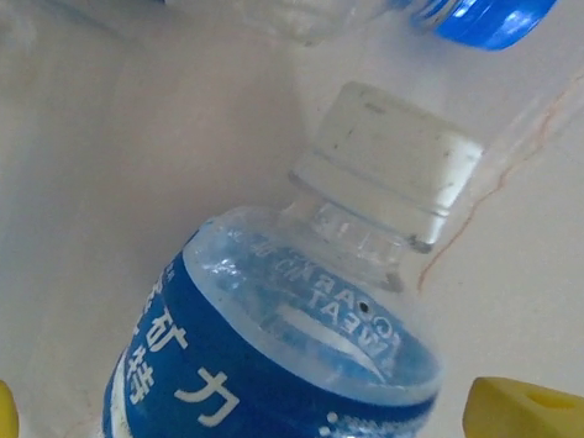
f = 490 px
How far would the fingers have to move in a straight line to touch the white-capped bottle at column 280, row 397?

0.7 in.

